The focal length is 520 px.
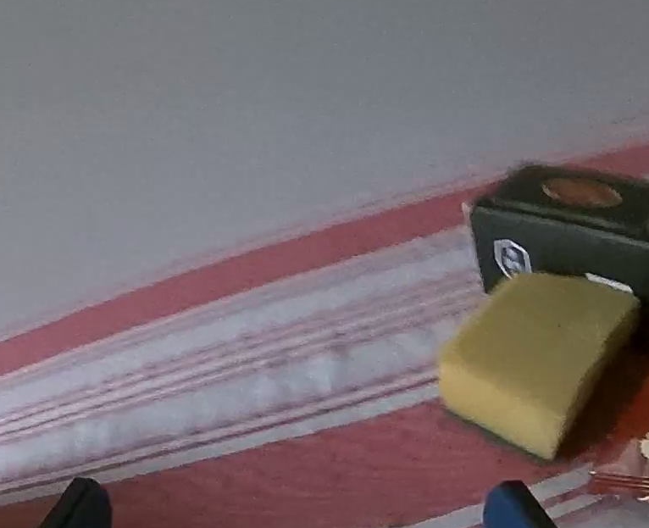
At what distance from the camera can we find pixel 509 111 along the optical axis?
0.36m

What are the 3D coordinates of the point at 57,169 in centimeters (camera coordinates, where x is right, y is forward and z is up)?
(-17.7, 31.6, 6.8)

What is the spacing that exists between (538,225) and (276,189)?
0.21 metres

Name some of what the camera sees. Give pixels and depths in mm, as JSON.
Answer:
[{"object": "black box", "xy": [587, 241], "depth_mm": 168}, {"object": "striped tabletop", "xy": [291, 487], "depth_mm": 170}]

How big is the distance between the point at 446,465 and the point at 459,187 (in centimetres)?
21.4

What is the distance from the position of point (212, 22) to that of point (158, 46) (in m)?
0.04

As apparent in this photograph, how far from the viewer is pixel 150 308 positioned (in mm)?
306

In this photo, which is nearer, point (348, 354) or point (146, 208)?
point (348, 354)

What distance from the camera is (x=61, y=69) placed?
11.29 inches

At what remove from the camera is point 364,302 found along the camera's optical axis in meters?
0.25

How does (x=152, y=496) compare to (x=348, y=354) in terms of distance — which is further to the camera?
(x=348, y=354)

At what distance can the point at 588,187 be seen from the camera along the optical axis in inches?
7.67

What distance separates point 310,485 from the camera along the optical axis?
169 mm

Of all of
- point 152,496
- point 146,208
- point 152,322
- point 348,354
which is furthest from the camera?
point 146,208

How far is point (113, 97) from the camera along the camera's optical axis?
0.30 meters

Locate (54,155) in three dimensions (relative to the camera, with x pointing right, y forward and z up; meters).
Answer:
(-0.177, 0.311, 0.078)

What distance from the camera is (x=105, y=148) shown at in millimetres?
318

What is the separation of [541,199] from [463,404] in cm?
9.4
